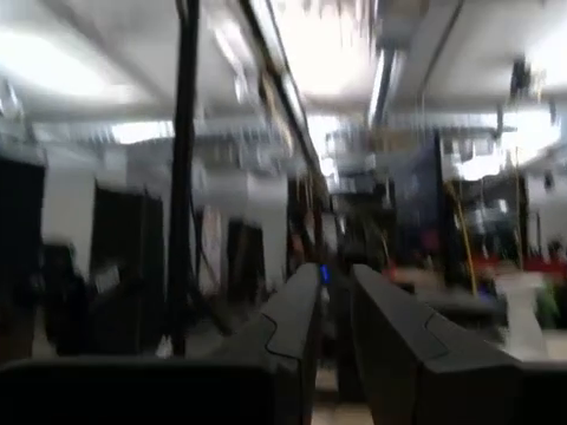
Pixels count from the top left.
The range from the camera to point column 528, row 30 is 3258 millimeters.
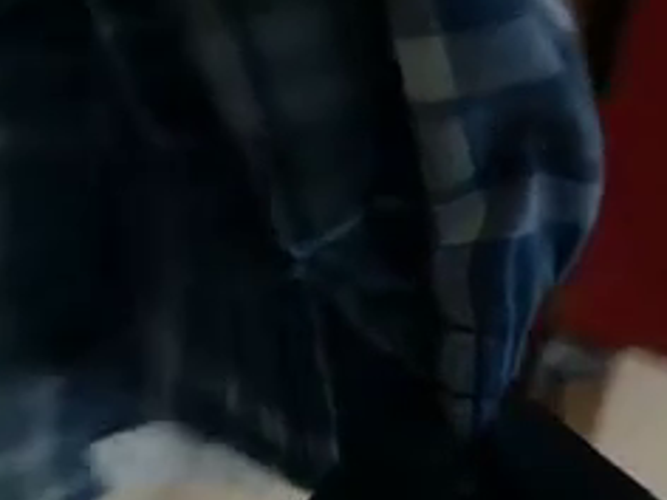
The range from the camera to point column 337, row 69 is 115 millimeters.
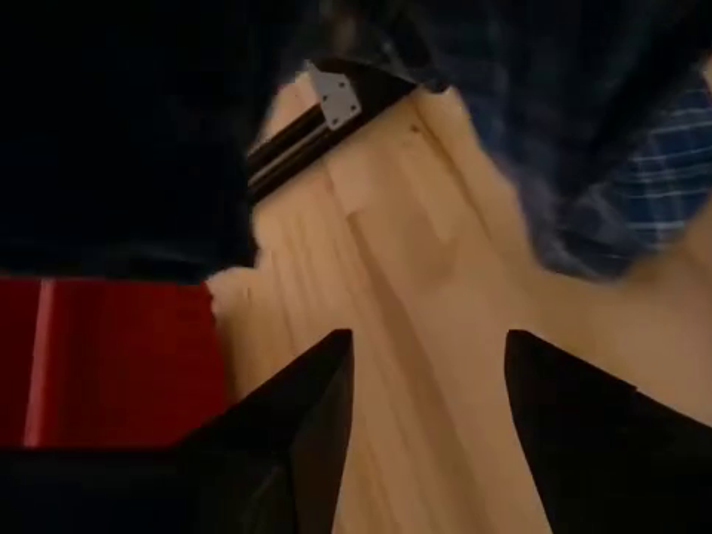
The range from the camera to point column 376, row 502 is 444 millimeters.
